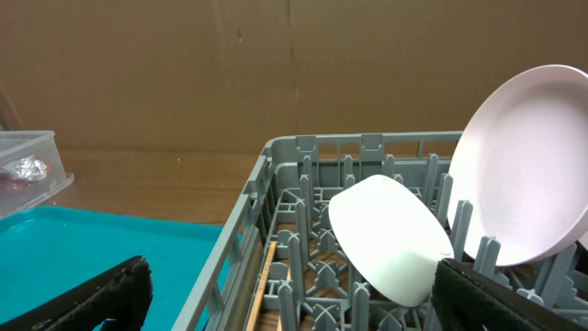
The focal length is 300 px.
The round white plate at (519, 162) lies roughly 28.7cm from the fingertips.
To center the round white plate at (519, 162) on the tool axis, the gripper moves 21.5cm right and 4.3cm down.
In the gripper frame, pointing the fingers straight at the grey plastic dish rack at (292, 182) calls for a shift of 0.1cm left and 14.5cm down.
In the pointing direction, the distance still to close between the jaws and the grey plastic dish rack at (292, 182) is 33.5cm.
